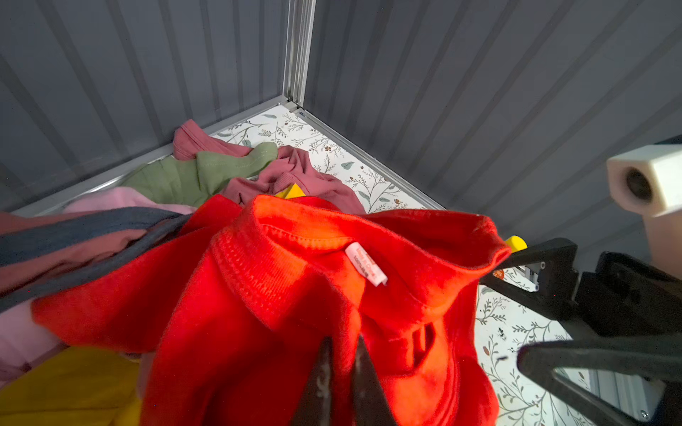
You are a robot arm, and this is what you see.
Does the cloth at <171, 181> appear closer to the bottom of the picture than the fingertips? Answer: No.
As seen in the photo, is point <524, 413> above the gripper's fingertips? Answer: No.
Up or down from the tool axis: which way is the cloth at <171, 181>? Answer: Down.
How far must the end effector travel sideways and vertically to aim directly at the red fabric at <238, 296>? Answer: Left by 4.0 cm / up by 1.7 cm.
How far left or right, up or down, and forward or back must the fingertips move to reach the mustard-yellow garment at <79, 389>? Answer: Left by 17.4 cm / down by 8.3 cm / forward by 3.4 cm.
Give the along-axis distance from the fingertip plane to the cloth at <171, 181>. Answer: 25.8 cm.
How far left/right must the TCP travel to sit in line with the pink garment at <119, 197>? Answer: Left by 24.1 cm.
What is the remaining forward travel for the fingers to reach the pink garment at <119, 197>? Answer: 18.4 cm.
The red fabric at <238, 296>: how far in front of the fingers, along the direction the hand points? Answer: 1.0 cm.
